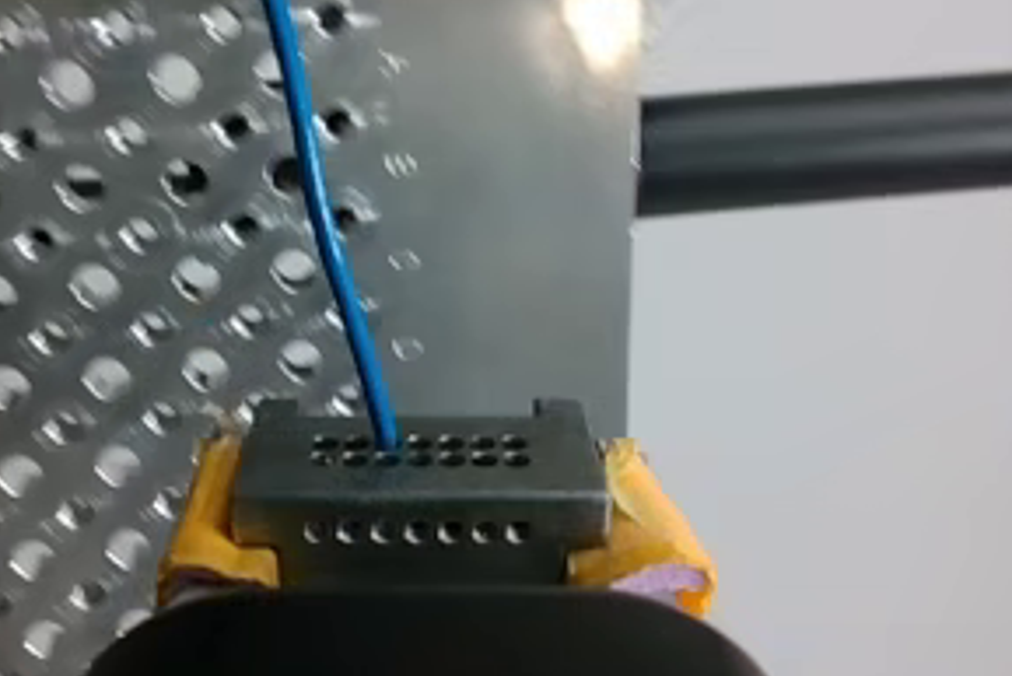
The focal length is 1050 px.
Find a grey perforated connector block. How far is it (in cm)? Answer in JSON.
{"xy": [463, 509], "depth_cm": 11.4}
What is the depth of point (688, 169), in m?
0.25
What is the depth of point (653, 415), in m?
0.27
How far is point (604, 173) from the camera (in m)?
0.22
